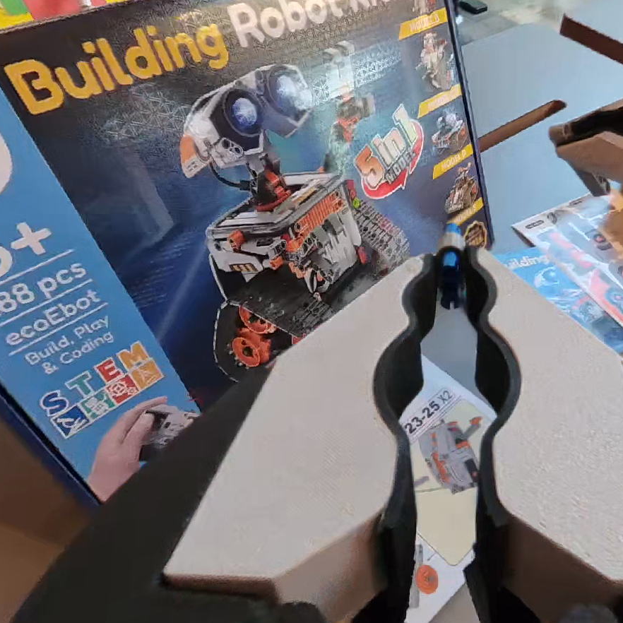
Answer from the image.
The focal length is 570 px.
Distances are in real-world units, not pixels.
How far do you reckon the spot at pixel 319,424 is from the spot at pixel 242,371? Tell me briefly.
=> Estimated: 25.2 centimetres.
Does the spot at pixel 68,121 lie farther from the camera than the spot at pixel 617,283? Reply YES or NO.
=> NO
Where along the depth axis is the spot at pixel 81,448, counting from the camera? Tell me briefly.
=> Depth: 29.9 centimetres.
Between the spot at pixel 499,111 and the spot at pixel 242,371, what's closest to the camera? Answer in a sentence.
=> That's the spot at pixel 242,371.
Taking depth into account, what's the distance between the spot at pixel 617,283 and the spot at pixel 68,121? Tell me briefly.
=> Straight line: 39.3 centimetres.
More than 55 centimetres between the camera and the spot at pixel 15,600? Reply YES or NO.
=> NO
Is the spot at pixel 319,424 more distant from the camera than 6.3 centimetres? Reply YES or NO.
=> YES
